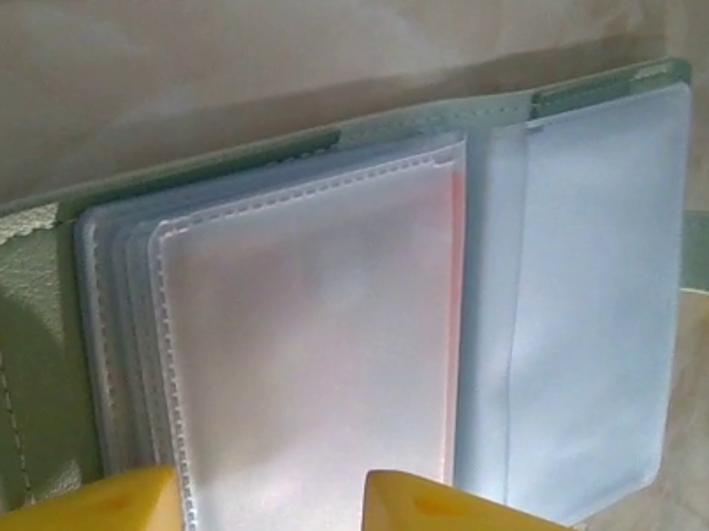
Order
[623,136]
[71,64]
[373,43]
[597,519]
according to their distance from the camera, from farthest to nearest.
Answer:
[597,519], [623,136], [373,43], [71,64]

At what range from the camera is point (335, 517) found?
112 millimetres

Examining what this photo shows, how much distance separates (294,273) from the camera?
9.4 centimetres

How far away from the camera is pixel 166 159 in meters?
0.091

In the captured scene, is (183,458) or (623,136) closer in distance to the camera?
(183,458)

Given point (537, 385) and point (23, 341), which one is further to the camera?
point (537, 385)

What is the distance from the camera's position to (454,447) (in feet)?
0.433

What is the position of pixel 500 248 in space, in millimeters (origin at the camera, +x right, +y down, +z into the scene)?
(25, -3, 123)

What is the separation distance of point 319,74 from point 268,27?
1.2 centimetres

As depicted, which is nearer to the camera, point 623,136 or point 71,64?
point 71,64

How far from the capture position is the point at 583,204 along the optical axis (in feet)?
0.440

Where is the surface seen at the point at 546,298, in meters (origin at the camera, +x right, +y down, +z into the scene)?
(0.035, 0.006, 0.135)

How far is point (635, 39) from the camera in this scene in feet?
0.521

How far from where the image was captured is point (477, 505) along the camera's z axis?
0.268 ft

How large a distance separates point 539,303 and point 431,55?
50mm

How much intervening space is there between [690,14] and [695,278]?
62mm

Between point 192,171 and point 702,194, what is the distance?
160mm

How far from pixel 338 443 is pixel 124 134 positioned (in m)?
0.056

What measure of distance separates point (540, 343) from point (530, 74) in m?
0.052

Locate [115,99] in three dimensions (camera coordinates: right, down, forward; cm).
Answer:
(-3.0, -2.1, 8.4)

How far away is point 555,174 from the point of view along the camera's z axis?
0.417 ft

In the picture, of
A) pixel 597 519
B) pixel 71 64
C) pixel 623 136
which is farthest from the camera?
pixel 597 519

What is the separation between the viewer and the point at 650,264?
15.3 centimetres
